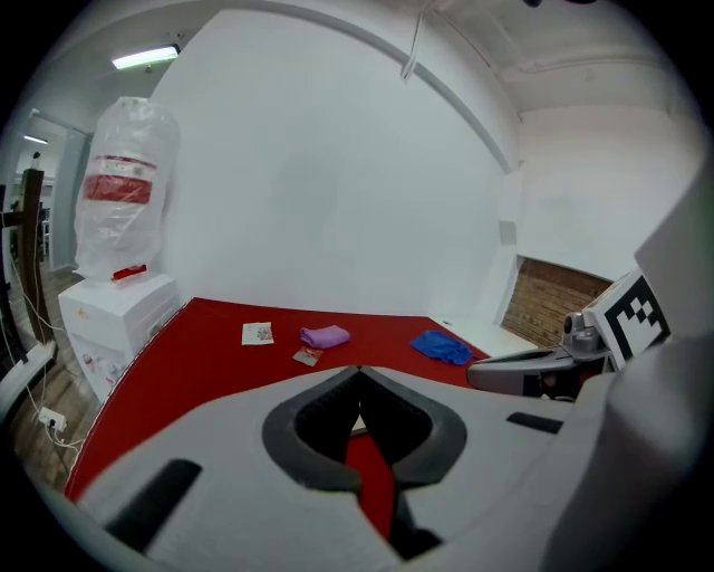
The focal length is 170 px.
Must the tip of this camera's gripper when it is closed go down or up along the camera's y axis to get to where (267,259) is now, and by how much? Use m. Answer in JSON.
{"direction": "up", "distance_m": 0.147}

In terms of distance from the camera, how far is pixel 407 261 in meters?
0.824

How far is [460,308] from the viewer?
1.154 meters

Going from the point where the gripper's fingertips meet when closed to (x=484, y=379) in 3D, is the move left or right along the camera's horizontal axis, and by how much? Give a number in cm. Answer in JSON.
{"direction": "right", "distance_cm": 11.2}

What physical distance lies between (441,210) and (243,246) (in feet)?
3.121

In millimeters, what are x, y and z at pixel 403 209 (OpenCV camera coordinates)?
(212, -355, 730)

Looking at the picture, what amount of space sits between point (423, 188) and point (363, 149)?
0.353 metres

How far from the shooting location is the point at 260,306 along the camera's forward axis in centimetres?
58.6

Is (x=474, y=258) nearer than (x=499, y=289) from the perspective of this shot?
Yes

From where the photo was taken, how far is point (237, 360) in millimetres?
321

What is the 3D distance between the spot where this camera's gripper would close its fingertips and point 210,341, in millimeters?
454

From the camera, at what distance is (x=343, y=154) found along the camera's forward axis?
1.814 ft

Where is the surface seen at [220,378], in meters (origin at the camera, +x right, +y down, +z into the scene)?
(-0.278, 0.188, 0.259)

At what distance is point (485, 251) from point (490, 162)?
704mm

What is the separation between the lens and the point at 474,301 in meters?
1.230

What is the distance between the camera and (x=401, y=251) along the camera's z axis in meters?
0.792

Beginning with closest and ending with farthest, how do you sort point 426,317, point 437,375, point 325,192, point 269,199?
point 437,375 < point 269,199 < point 325,192 < point 426,317

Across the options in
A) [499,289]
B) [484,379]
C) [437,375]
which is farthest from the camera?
[499,289]

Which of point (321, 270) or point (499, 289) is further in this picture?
point (499, 289)

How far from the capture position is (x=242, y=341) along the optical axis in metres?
0.386

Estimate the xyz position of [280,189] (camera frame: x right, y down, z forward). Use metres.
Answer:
(-0.269, -0.337, 0.511)

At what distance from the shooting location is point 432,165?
72.2 cm

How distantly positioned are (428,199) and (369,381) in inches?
36.15

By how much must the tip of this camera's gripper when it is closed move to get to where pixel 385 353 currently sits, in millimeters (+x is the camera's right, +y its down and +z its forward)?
(83, 170, 416)

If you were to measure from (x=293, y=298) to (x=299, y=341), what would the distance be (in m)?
0.225
